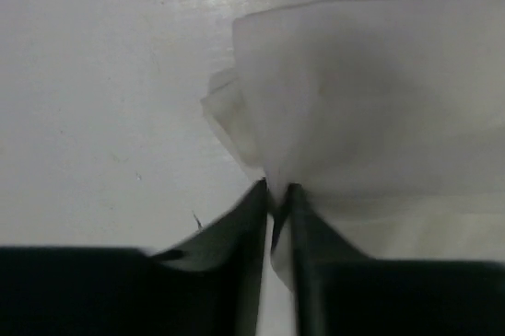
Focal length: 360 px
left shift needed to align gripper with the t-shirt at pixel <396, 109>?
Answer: No
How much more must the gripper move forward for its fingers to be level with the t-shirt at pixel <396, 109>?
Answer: Something like 3.8 centimeters.
